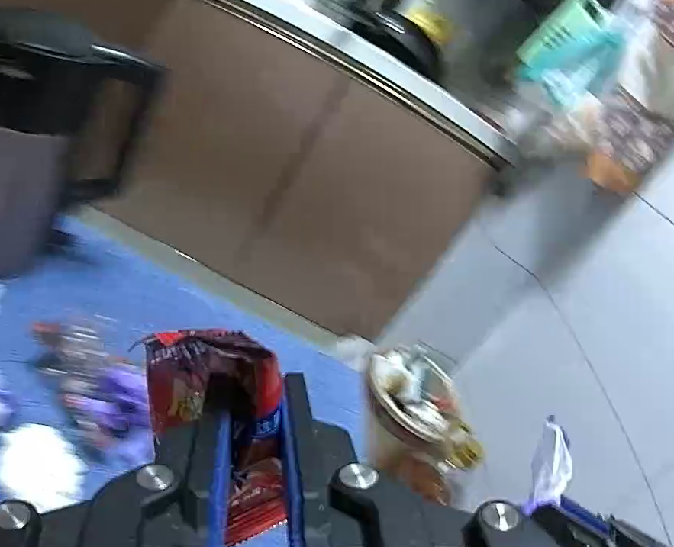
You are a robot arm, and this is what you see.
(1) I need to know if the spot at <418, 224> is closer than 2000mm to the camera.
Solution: yep
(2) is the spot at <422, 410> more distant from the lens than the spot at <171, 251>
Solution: nope
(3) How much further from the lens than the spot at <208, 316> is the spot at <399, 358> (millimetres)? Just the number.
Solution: 516
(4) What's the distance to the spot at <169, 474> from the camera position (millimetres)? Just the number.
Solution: 79
